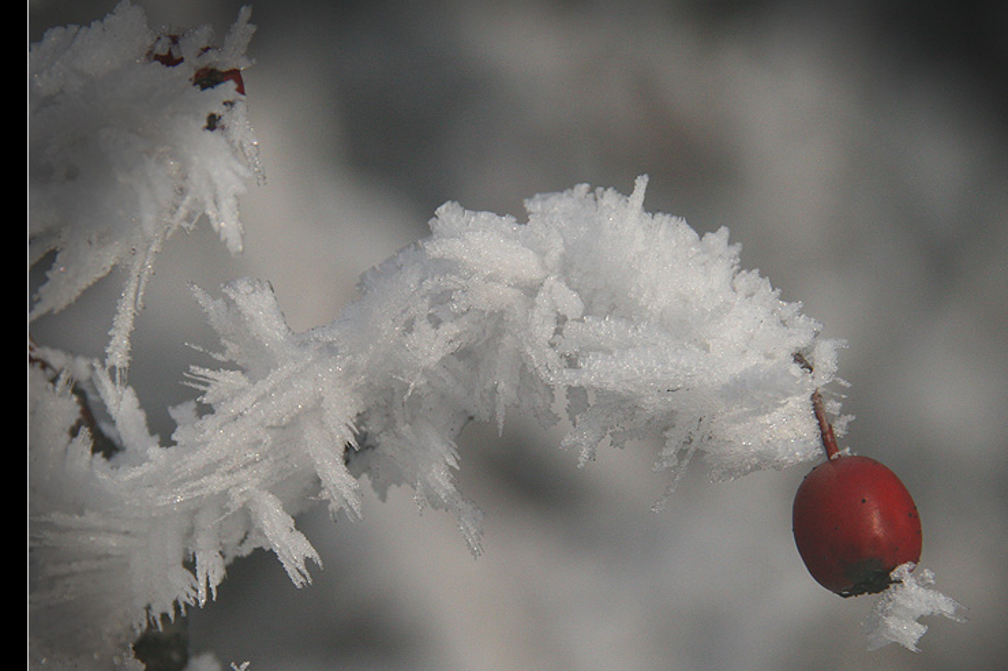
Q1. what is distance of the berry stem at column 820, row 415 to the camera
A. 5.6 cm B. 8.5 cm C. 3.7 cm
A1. A

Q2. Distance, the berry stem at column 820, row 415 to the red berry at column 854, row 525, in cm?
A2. 0.8 cm

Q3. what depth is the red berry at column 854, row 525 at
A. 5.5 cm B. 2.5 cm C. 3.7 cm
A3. A

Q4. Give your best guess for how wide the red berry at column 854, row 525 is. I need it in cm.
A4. 0.9 cm

